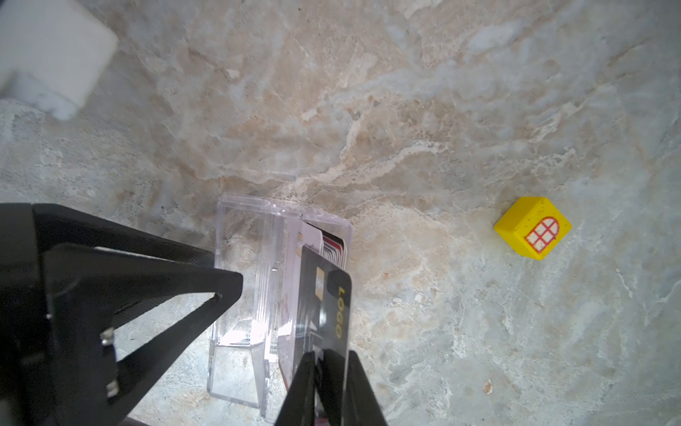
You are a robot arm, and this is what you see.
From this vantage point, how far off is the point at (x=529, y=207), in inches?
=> 6.3 in or so.
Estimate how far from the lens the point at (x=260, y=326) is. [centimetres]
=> I'd say 18.1 cm.
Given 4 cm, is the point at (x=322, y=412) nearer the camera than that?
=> no
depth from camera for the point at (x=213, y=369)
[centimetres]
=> It's 18.5 cm away.
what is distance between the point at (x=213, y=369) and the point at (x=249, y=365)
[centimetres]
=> Best guess: 2.8 cm.
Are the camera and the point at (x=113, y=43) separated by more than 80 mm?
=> yes
